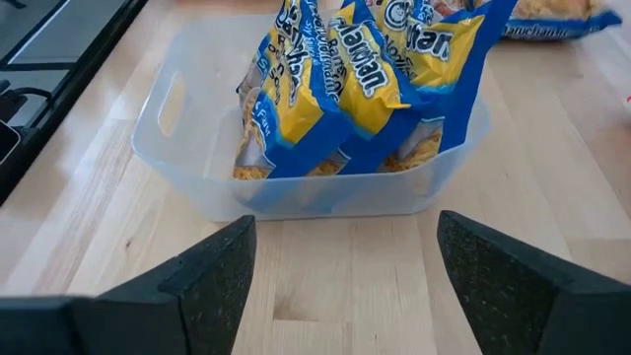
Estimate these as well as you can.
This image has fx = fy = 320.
Along the approach direction, how far is the packet at <546, 20> past the fingertips? Reply in plain English.
25.2 cm ahead.
Vertically, in the tool's frame, how far is it from the tool tip's line to the packet at <546, 20>? Reply in plain English.
A correction of 9.1 cm up.
What lateral offset do the fingertips have to make up to be aligned with the packet at <546, 20>? Reply in plain English.
Something like 21.5 cm right.
how much further does the gripper need to advance to be level with the white bin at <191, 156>
Reply in plain English.
16.1 cm in the pointing direction.
State the lateral offset of the white bin with respect to the gripper tips. Reply in plain English.
Should be 11.4 cm left.
